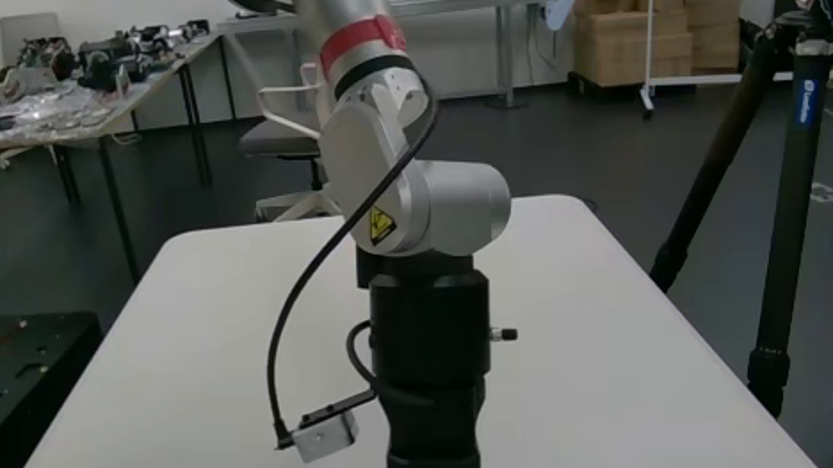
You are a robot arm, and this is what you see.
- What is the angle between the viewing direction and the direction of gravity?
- Approx. 67 degrees.
